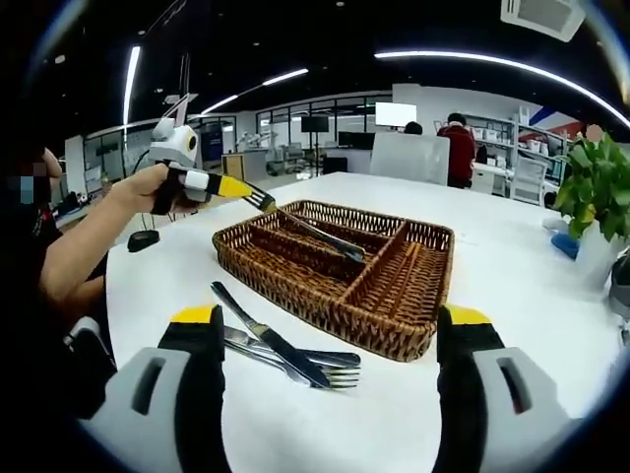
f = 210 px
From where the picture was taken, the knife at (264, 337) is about 8 inches away.
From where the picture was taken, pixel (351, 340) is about 7 inches away.
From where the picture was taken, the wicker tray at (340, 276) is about 11 inches away.
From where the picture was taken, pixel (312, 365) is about 6 inches away.
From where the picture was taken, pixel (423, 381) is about 5 inches away.
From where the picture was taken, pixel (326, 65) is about 129 inches away.
